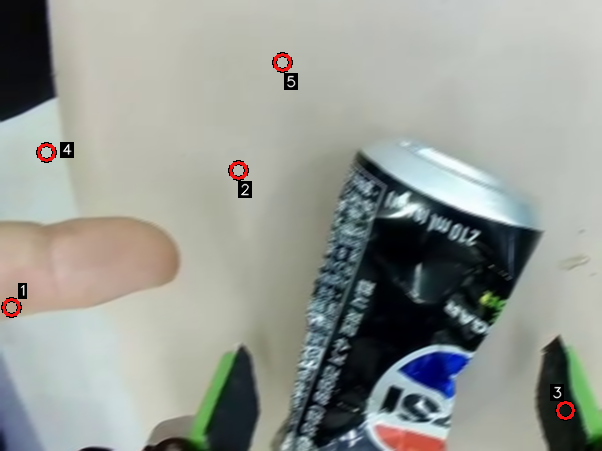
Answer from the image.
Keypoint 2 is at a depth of 0.164 m.
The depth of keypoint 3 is 0.108 m.
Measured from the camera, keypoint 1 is 0.095 m away.
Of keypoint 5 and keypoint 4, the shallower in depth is keypoint 5.
